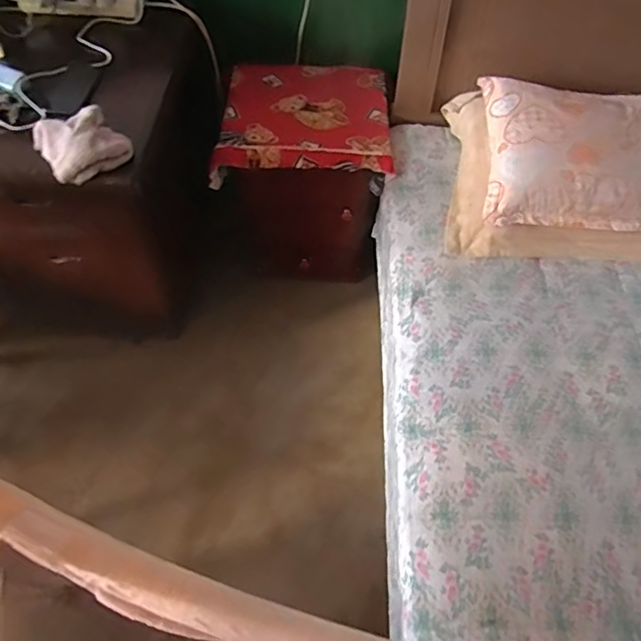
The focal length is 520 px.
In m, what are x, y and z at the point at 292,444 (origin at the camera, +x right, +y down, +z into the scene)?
(-0.079, 0.345, 1.460)

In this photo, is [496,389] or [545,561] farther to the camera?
[496,389]

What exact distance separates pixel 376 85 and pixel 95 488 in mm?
1278

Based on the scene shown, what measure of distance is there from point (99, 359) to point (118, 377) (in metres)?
0.084

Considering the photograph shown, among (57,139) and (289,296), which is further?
(289,296)

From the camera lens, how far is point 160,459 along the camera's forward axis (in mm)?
1417

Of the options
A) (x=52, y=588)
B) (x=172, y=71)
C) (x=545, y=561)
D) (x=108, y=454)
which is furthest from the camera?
(x=108, y=454)

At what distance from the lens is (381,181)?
4.297 ft

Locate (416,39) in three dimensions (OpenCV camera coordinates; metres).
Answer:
(0.227, -0.660, 1.233)

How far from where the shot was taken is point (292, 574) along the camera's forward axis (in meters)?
1.264

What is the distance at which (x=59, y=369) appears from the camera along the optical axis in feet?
5.137

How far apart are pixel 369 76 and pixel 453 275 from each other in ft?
2.094

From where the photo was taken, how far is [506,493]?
86.7 centimetres

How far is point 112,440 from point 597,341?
4.004 feet

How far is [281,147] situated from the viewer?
1.247 meters

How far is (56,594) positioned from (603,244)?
1.487 m

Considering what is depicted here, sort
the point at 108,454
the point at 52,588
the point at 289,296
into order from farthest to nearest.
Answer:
the point at 289,296
the point at 108,454
the point at 52,588

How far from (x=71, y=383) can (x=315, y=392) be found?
717 millimetres

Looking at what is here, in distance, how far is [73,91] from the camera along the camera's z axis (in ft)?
3.475

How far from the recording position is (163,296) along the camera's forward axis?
147.0cm

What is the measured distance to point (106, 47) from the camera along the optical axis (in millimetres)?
1153

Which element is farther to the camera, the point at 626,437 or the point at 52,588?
the point at 52,588

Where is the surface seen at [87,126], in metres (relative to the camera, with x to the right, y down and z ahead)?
(-0.397, -0.330, 0.893)
